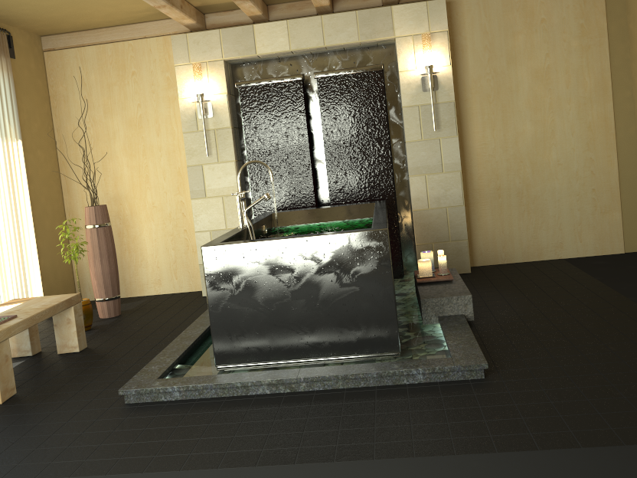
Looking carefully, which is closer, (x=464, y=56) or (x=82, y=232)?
(x=464, y=56)

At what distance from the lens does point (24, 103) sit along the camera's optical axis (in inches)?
242

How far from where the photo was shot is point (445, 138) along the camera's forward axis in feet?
19.7

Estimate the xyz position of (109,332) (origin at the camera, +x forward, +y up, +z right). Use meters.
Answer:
(5.35, -0.73, -1.64)

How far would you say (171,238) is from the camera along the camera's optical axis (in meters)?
6.68

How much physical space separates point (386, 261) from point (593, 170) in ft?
11.0

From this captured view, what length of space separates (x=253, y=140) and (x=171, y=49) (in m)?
1.26

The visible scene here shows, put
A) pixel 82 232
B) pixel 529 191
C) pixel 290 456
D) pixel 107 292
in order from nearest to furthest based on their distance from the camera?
pixel 290 456 → pixel 107 292 → pixel 529 191 → pixel 82 232

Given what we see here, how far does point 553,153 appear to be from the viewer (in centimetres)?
624

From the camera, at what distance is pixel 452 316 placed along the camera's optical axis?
437cm

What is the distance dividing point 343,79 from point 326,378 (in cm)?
332

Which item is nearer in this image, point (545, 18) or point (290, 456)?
point (290, 456)

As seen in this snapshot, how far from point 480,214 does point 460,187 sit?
1.57 ft

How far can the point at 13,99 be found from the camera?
5.89 meters

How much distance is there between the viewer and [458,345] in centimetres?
373

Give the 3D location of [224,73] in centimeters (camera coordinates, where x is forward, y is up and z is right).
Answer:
(610, 151, -85)

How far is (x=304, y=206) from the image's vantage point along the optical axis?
6.21 m

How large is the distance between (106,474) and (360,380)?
1.30m

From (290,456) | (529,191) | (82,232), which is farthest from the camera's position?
(82,232)

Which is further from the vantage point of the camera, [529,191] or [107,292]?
[529,191]

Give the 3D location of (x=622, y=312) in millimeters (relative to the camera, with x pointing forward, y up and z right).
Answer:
(4326, -463, 1915)

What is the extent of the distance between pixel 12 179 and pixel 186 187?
1.57 metres

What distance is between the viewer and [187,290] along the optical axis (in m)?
6.74
